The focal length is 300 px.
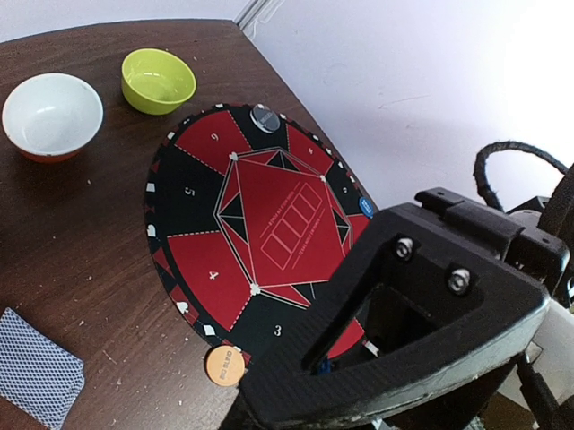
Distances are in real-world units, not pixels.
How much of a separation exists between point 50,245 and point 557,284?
37.4 centimetres

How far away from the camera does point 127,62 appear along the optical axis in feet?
1.073

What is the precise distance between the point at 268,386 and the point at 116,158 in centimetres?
36.2

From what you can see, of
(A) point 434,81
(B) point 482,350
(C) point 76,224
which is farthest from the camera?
(A) point 434,81

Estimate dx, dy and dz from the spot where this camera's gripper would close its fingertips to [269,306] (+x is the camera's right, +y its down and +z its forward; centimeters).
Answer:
(-3.6, 5.8, 29.8)

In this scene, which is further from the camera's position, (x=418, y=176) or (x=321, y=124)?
(x=321, y=124)

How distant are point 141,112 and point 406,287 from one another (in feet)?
1.382

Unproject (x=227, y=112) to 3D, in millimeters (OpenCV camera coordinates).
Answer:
(-118, -192, 487)

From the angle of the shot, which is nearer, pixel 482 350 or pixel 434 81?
pixel 482 350

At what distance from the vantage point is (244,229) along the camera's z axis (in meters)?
0.416

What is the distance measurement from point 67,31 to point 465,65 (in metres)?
0.741

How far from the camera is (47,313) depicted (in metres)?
0.213

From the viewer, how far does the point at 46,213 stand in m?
0.244

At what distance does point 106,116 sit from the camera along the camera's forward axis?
332mm

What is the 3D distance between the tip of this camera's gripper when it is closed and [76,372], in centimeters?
23.1

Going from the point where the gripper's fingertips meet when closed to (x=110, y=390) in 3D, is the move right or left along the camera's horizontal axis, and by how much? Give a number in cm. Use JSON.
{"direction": "left", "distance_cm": 18.1}

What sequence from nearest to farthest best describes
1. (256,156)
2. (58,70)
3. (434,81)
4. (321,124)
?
(58,70) → (256,156) → (434,81) → (321,124)

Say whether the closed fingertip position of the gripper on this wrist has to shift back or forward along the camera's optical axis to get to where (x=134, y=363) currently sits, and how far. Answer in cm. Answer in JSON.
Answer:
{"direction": "forward", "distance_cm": 16.1}

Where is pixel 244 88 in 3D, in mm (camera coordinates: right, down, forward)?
(-102, -268, 549)

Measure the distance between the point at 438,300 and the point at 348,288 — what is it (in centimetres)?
2.7

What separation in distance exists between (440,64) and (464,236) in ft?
2.014

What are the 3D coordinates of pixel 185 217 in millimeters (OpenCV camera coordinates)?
(-138, -8, 361)

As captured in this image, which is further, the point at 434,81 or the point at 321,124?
the point at 321,124

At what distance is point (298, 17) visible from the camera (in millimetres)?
625

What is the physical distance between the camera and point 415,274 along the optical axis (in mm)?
84

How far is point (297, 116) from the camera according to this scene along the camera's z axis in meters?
0.633

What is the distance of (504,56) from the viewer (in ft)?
1.475
